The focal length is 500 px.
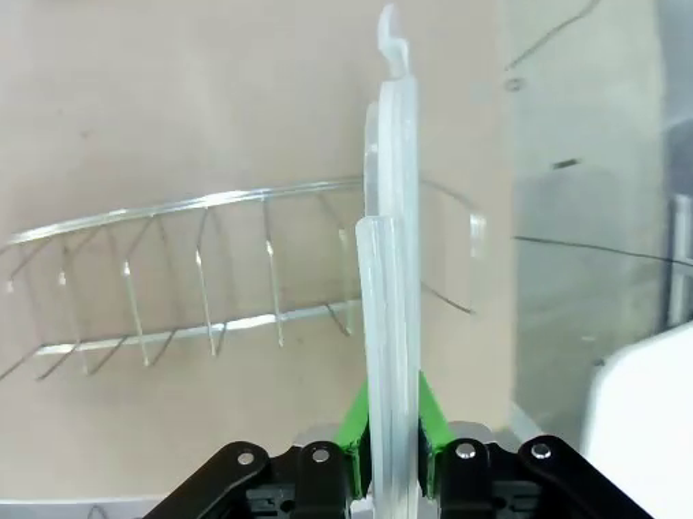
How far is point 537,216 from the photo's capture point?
1.36 m

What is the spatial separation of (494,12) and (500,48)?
0.092 ft

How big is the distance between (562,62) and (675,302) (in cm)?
98.3

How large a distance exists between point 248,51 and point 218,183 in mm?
91

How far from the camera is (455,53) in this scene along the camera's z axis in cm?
32.9

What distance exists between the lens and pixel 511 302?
0.39 m

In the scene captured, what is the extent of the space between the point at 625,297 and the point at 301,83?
156.7cm

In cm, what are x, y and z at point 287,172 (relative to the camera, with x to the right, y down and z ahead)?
(-4.0, -5.9, 33.1)

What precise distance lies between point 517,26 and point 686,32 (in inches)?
29.88

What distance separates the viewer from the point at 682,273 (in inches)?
58.90

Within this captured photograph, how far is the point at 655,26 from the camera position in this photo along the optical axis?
4.287 feet

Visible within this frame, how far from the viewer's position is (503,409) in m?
0.41

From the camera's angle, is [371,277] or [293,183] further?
[293,183]

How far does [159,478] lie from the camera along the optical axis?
1.218 feet

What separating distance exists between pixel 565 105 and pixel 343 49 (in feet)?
4.00

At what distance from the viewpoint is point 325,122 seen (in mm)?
326

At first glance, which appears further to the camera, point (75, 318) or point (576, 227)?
point (576, 227)

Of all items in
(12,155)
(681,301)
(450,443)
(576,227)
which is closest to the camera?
(450,443)

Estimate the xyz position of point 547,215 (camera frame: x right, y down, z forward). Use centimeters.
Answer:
(58.9, -12.9, 136.7)

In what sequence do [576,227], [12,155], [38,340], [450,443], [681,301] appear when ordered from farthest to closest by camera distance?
[681,301]
[576,227]
[38,340]
[12,155]
[450,443]

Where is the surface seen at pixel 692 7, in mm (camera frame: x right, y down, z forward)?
(1258, -917, 1319)

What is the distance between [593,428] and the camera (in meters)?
0.45

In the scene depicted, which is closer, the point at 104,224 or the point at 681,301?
the point at 104,224
